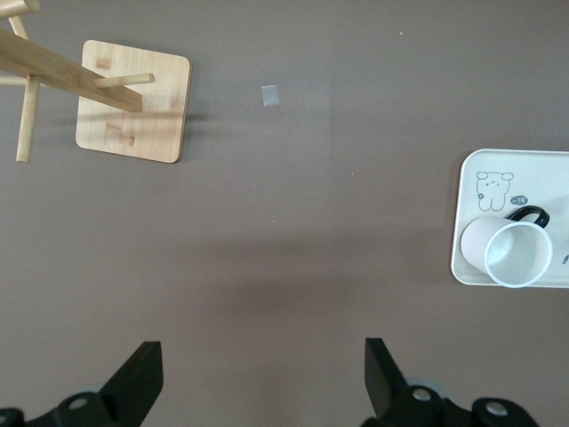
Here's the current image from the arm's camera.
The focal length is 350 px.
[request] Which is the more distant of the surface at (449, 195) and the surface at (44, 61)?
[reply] The surface at (449, 195).
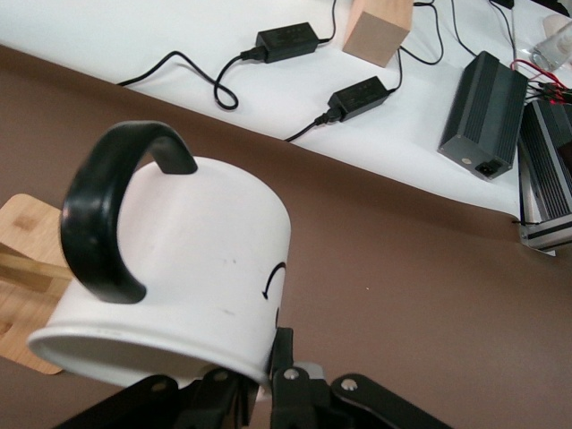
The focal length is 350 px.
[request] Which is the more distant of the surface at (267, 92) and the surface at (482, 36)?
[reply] The surface at (482, 36).
